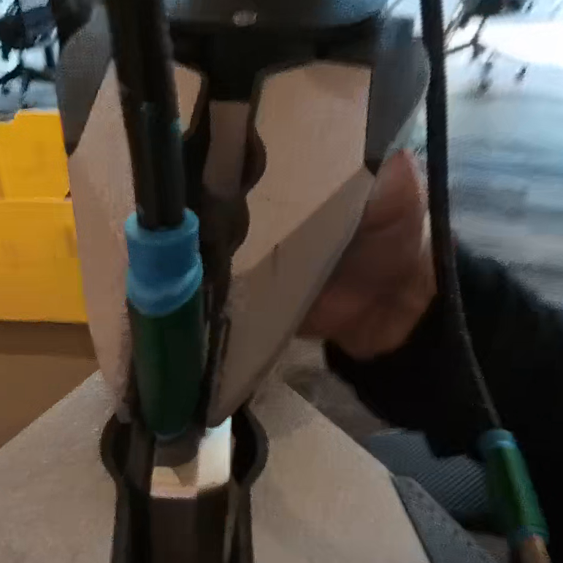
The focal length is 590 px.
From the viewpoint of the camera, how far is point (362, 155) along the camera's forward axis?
13.6 centimetres

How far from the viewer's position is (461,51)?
4628mm

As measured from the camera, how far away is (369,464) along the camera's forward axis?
0.316 ft

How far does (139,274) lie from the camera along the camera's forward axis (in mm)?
85
